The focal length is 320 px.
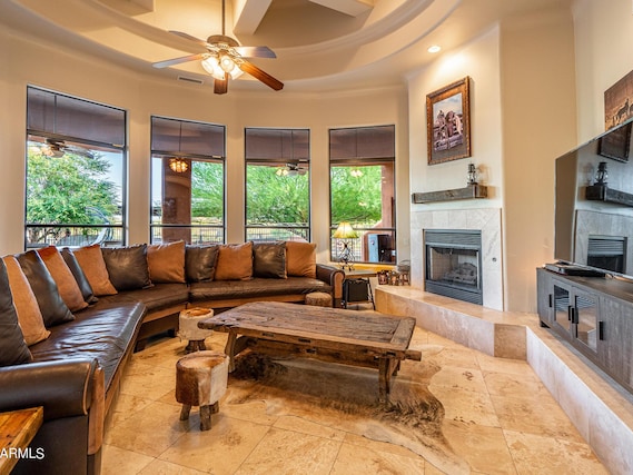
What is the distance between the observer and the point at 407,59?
3931 mm

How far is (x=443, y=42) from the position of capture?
3.57 metres

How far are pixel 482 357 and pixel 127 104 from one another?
5.23 meters

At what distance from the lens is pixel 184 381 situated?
181 centimetres

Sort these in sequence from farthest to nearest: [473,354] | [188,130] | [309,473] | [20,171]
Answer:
[188,130] > [20,171] > [473,354] > [309,473]

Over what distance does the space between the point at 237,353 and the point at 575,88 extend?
3.99 metres

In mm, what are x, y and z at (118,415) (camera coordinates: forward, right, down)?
(1996, -1236, 1112)

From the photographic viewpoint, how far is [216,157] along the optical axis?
16.4ft

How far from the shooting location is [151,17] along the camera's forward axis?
3927 mm

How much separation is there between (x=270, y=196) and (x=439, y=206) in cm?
263

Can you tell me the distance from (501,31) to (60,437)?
4.50 meters

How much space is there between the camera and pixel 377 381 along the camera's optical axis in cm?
245

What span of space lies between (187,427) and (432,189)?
139 inches

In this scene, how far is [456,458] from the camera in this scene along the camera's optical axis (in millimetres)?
1606

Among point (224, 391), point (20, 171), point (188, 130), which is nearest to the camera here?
point (224, 391)

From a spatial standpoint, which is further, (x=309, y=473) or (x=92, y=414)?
(x=309, y=473)

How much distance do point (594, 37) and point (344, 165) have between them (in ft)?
10.3

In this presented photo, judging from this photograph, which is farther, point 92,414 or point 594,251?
point 594,251

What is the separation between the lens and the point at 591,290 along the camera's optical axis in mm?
1857

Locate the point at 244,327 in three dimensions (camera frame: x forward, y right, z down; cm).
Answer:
(235, -53, 67)

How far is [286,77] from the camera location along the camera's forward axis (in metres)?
4.51

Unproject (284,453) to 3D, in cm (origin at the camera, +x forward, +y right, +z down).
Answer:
(166, -17, 113)
